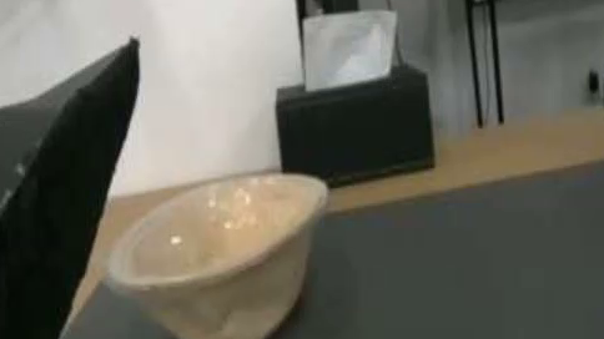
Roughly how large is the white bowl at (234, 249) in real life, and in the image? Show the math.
True size ~ 13.4 cm
Endpoints: (174, 198), (295, 301)
Apparent size = sqrt((295 - 174)**2 + (301 - 198)**2) = 159 px
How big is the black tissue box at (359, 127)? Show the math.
True size ~ 19.4 cm
Endpoints: (280, 143), (429, 114)
Apparent size = sqrt((429 - 280)**2 + (143 - 114)**2) = 152 px
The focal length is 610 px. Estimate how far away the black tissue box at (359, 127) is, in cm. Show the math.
Depth = focal length * true size / apparent size = 610 * 19.4 / 152 = 77.9 cm
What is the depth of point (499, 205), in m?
0.625
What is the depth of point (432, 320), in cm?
44.9
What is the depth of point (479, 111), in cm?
302.2
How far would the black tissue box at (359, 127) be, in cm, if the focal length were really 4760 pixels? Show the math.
Depth = focal length * true size / apparent size = 4760 * 19.4 / 152 = 607.5 cm
